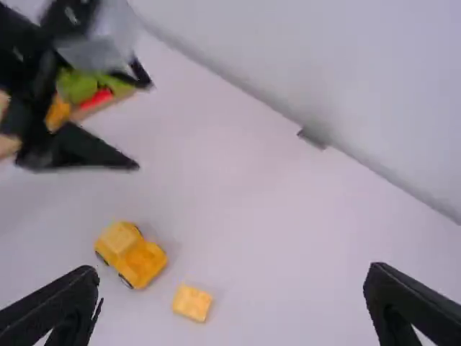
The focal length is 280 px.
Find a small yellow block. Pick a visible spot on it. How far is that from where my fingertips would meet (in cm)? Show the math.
Where the fingertips would meet: pixel (233, 280), depth ~ 9.5 cm
Small yellow block: pixel (191, 303), depth ~ 34.7 cm
Ahead = object depth - fingertip depth = 34.7 - 9.5 = 25.2 cm
Right of the fingertips ~ -5.0 cm
Down from the fingertips ~ 12.1 cm
Distance = sqrt(ahead**2 + right**2 + down**2) = sqrt(25.2**2 + (-5.0)**2 + 12.1**2) = 28.4 cm
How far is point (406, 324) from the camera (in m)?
0.079
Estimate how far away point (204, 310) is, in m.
0.343
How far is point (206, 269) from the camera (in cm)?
39.5
